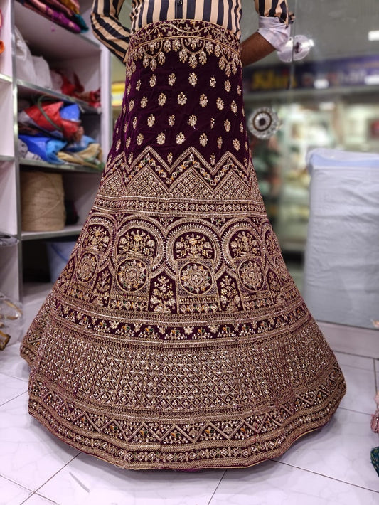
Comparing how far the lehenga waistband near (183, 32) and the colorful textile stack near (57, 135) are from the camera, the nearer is the lehenga waistband.
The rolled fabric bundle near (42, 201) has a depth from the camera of 2.44 metres.
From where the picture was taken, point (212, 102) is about 1.63 metres away.
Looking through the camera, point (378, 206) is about 2.31 metres away.
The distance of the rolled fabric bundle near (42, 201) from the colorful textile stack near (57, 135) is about 0.29 metres.
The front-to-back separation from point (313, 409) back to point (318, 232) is 0.78 metres.
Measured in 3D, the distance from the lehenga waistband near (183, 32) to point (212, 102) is 0.21 metres.
